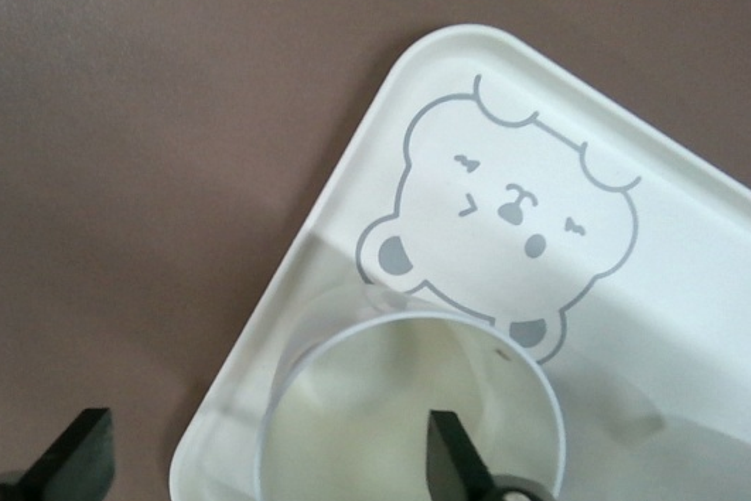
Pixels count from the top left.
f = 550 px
Swinging the camera left or right would put the tray near 495,191 farther from the centre of view. Which is it? Format: JSON

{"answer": "left"}

The tray near 495,191 sits toward which compass direction, west or east, if this photo was taken with the camera level and looking north? Format: JSON

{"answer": "east"}

